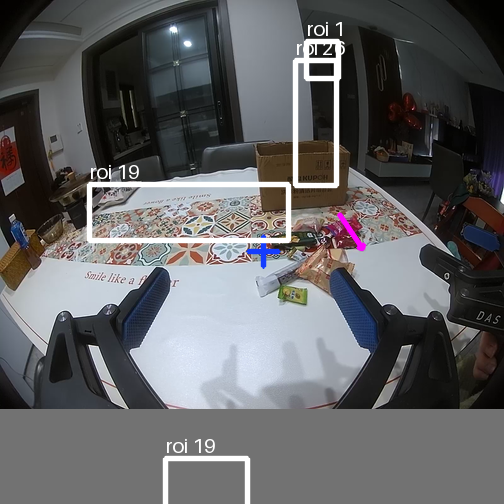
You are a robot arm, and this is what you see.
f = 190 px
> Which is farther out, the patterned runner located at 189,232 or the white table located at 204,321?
patterned runner
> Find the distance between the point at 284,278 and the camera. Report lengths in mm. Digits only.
293
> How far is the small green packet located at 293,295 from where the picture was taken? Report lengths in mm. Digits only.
262
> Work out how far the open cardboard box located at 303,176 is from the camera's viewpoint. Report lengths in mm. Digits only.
447
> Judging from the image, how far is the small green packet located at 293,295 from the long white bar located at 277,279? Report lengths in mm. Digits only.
39
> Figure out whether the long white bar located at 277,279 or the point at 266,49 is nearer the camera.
long white bar located at 277,279
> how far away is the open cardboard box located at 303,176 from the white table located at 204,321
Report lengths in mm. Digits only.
371
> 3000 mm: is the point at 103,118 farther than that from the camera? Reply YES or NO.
NO
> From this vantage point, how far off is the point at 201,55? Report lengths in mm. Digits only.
1201
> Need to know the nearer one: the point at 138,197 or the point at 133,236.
point at 133,236
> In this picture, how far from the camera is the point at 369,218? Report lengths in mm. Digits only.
425
